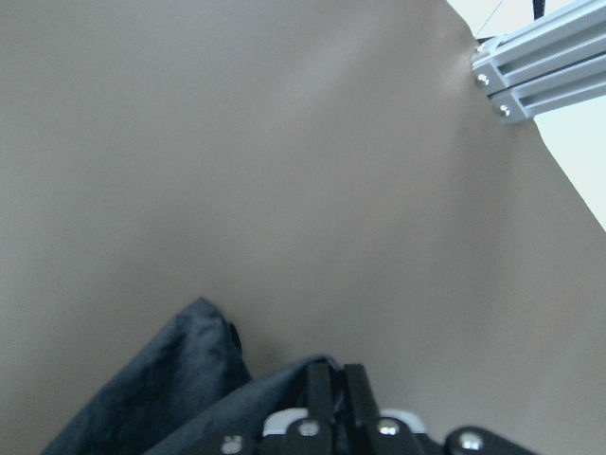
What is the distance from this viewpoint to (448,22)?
1.205 feet

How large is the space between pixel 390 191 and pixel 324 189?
5.5 centimetres

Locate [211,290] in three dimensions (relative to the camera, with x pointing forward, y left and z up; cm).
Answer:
(27.1, 5.7, -3.7)

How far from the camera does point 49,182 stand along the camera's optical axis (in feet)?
0.804

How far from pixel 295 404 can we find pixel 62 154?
7.48 inches

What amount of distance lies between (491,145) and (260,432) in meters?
0.313

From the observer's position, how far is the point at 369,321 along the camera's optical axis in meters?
0.312

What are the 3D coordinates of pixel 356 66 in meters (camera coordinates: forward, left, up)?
(0.330, -0.040, 0.122)

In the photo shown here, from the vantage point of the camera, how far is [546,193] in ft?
1.296

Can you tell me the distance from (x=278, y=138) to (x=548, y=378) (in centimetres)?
30.9

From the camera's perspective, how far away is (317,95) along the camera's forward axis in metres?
0.315

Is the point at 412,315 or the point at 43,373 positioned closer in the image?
the point at 43,373

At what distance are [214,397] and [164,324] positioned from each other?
0.054 metres

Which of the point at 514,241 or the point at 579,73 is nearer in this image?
the point at 579,73

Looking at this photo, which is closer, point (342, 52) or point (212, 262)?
point (212, 262)

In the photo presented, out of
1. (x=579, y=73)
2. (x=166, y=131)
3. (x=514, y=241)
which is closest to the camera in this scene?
(x=166, y=131)

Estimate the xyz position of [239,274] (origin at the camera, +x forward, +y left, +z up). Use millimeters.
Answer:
(279, 41, -28)

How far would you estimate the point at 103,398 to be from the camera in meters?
0.222

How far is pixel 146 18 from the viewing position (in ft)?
0.890

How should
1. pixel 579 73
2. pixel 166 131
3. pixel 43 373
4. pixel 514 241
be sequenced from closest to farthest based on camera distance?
pixel 43 373
pixel 166 131
pixel 579 73
pixel 514 241

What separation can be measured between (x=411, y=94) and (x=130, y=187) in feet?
0.728

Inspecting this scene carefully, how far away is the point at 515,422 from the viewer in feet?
1.179

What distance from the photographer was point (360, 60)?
0.332 metres
